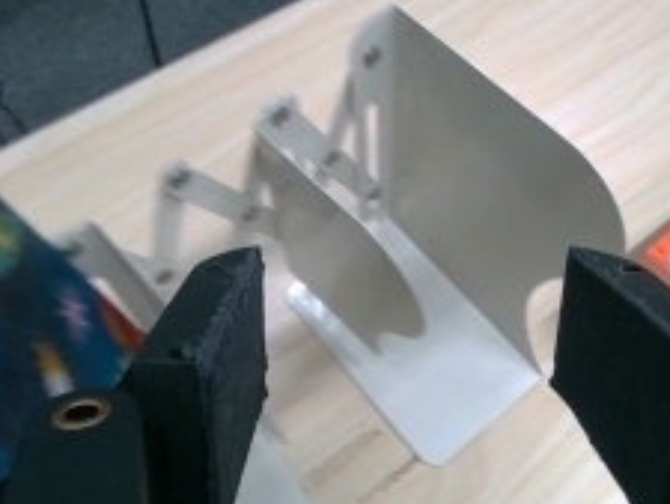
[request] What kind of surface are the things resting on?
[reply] They are resting on a light surface with a wood grain.
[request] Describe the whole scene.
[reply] A light grey metal rack with upright plates joined by hinged arms stands on a pale wood-grain surface. Two black gripper fingers come in from the left and right, and a dark blue item with colourful markings is at the left edge. A bit of something orange-red shows at the right edge, and a dark grey area is visible at the top left.
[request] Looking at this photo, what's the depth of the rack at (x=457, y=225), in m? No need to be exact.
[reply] approx. 0.34 metres
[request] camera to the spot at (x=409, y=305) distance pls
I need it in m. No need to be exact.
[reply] approx. 0.26 metres
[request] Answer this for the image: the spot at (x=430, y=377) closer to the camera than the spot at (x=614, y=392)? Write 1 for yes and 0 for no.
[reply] 0
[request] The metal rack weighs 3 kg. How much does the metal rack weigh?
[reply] 3 kg
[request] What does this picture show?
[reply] It shows a pale metal rack with upright dividers and folding linked arms, seen between two black gripper fingers.
